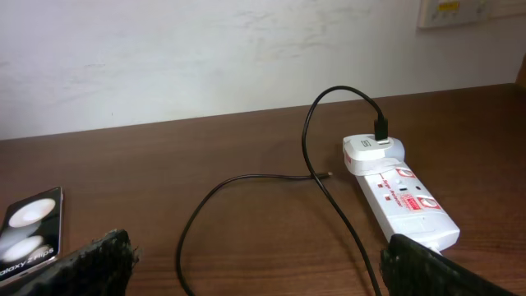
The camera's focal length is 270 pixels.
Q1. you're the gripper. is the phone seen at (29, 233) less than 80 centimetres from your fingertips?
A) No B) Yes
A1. B

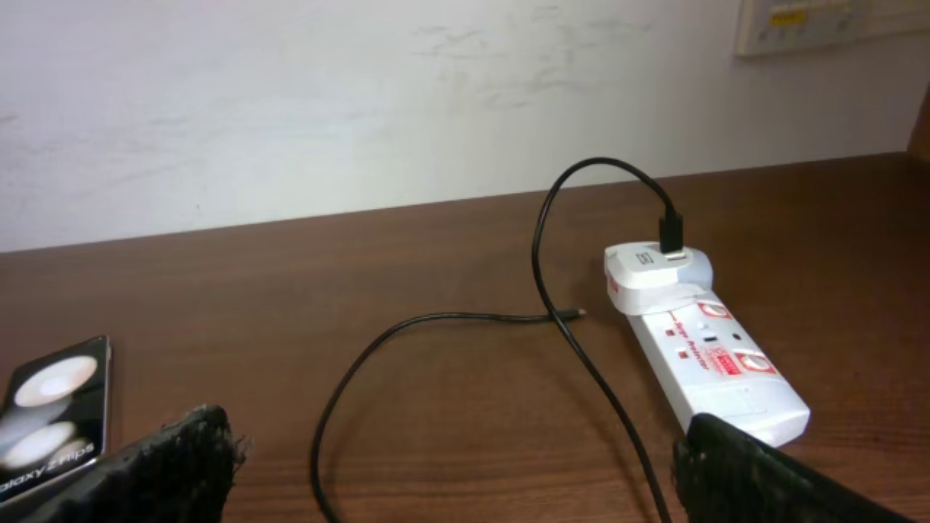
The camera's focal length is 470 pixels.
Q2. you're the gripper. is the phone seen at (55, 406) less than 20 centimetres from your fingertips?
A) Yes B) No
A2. B

